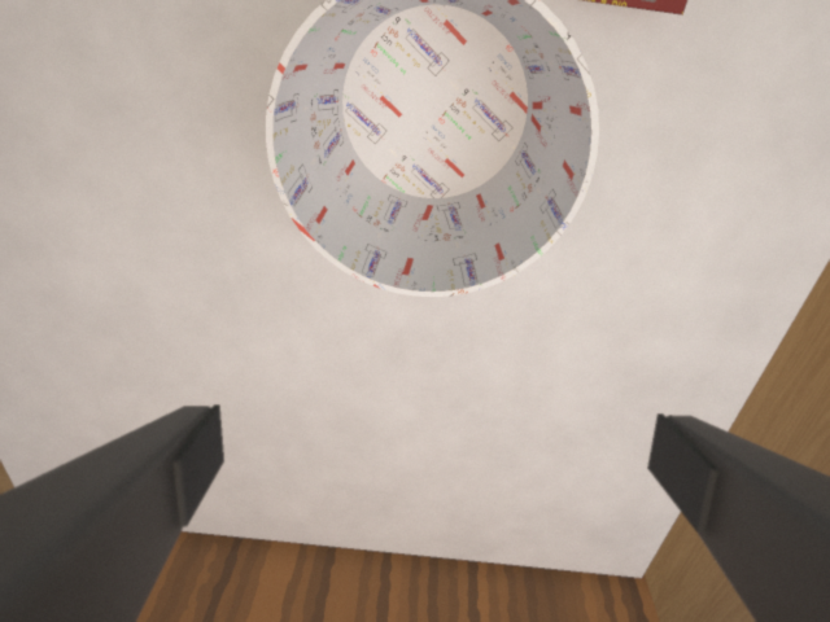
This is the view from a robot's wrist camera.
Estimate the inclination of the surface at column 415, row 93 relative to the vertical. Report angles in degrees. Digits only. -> 90
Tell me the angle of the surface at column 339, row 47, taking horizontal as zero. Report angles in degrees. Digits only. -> 78
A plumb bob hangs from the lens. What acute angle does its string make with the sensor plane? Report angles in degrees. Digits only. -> 56
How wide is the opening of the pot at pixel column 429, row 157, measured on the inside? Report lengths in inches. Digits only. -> 6
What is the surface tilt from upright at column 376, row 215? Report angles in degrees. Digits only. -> 12
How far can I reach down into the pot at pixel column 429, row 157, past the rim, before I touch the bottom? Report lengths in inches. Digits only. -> 4
